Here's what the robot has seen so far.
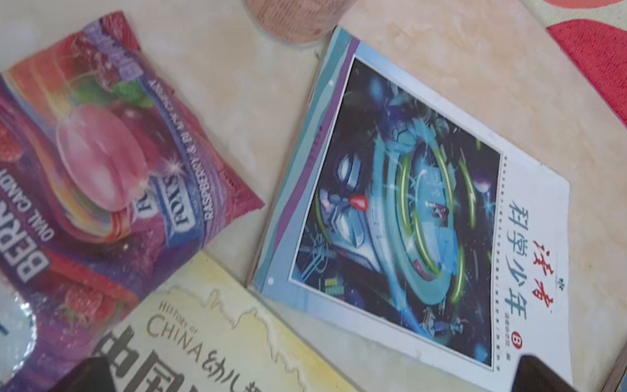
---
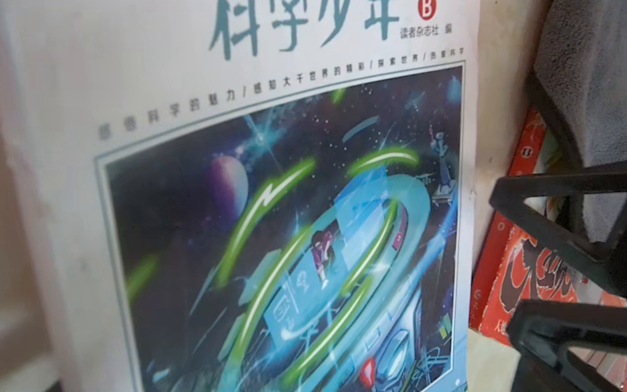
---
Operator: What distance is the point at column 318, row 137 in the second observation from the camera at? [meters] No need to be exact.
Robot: 0.14 meters
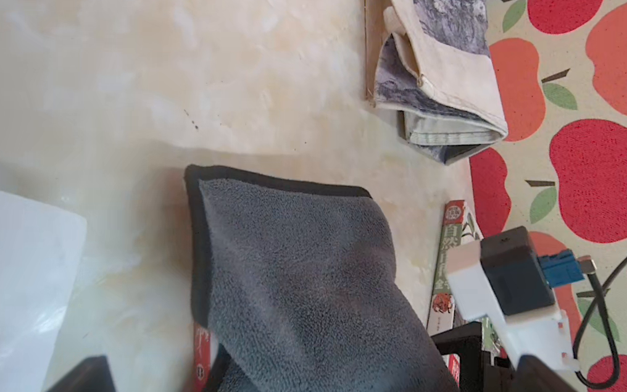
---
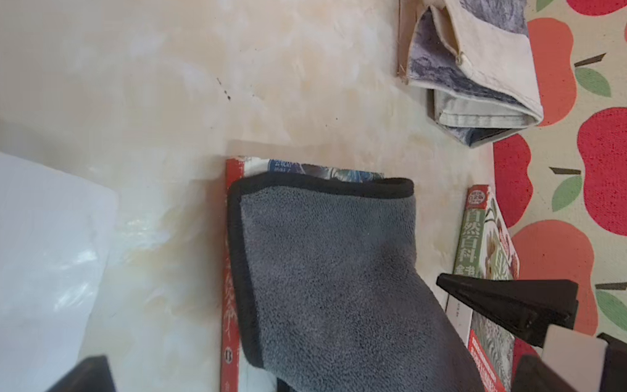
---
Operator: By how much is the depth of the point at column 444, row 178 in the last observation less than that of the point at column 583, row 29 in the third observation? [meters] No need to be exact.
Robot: 0.18 meters
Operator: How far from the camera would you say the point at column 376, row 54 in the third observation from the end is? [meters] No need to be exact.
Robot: 0.14 meters
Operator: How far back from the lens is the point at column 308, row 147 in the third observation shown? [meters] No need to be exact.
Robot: 0.35 meters
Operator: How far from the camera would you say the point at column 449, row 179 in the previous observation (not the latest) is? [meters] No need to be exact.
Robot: 0.63 meters
